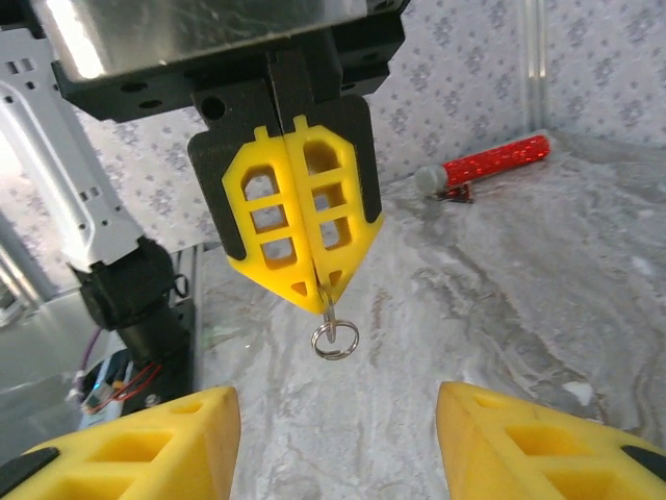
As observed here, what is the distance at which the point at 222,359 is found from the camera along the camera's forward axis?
0.447 m

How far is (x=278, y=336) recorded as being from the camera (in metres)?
0.455

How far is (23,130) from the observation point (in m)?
0.319

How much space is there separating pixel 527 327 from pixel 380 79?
296mm

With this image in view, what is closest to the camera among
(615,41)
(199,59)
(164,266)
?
(199,59)

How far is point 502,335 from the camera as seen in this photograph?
0.368 m

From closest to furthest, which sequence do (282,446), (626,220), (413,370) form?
(282,446) < (413,370) < (626,220)

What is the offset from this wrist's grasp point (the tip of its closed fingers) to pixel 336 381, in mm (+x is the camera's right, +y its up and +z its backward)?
(1, -86, -281)

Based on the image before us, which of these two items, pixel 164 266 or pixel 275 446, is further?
pixel 164 266

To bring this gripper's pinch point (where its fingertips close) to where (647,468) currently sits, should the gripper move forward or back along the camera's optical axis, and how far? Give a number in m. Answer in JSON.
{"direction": "back", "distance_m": 0.036}

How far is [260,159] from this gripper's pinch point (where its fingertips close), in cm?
6.8

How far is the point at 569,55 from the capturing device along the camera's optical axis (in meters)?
0.737

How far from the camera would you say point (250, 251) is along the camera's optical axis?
123 millimetres

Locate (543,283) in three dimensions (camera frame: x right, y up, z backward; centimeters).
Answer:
(21.4, -3.4, -41.4)

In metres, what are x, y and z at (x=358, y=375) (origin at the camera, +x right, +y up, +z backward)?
(0.022, -0.115, -0.374)

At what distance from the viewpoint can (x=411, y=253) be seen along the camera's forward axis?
21.00 inches

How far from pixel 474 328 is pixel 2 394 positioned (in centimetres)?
56.5

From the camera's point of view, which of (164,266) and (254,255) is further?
(164,266)

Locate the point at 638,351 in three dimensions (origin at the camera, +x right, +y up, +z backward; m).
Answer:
(0.239, -0.079, -0.316)

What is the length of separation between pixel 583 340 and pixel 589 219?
0.709 feet

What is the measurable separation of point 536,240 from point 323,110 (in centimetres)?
44.5

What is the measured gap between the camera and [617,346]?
1.066 ft

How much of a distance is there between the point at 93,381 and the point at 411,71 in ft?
2.319

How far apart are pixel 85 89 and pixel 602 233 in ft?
1.687

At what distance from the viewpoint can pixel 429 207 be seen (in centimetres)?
63.7

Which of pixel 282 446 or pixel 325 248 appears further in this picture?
pixel 282 446

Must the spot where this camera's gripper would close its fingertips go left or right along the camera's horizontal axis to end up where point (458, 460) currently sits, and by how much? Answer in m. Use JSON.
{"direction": "right", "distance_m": 0.023}
